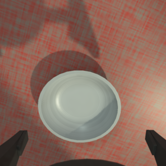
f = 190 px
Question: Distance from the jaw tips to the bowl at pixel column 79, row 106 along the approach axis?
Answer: 6 cm

